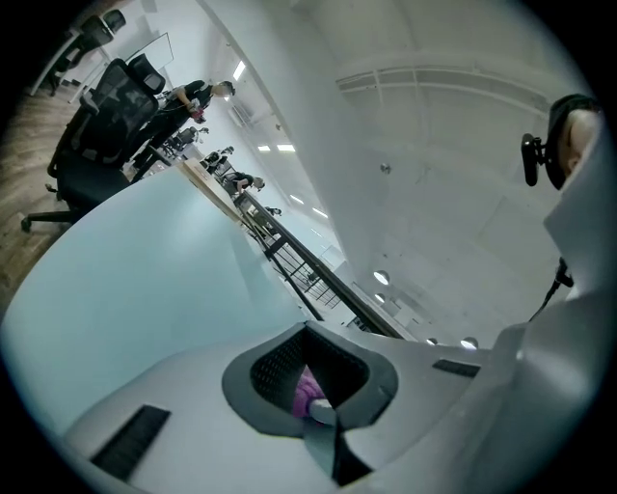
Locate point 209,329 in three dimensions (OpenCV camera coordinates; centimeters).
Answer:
(-16.6, 14.1, 19.8)

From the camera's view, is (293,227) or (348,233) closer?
(348,233)

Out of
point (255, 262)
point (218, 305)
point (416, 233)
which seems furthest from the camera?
point (416, 233)

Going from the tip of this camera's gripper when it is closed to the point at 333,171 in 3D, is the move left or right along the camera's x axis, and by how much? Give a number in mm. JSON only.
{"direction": "right", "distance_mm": 526}

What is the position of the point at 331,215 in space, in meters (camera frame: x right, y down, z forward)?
(0.645, -0.849, 3.969)

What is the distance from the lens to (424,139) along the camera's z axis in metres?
1.691

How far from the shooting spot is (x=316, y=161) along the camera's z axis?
2.549 meters

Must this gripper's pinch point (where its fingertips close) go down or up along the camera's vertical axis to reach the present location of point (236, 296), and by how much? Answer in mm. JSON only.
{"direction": "down", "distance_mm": 82}

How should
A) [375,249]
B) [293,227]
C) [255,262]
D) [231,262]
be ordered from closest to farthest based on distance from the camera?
[231,262], [255,262], [375,249], [293,227]

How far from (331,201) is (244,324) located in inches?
143.16

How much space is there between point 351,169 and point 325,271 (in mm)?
3015

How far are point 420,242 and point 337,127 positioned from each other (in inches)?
126.54

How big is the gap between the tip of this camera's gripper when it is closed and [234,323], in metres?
0.250

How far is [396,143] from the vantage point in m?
2.098

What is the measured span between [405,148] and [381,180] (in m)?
0.913

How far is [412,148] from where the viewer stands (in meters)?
1.956

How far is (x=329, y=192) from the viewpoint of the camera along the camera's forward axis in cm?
326.9

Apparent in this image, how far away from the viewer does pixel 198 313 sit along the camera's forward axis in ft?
0.665

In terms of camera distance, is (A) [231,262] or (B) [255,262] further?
(B) [255,262]

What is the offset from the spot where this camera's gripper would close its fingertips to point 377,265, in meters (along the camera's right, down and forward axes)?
(2.565, 0.681, 4.951)

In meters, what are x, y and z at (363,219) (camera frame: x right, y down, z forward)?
(1.645, -0.783, 4.081)

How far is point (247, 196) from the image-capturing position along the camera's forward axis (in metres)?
2.000

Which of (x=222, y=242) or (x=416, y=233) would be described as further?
(x=416, y=233)

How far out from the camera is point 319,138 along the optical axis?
2251 millimetres

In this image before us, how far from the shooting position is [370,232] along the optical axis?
14.022ft

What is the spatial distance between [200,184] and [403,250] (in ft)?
14.898

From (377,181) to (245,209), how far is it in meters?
2.865
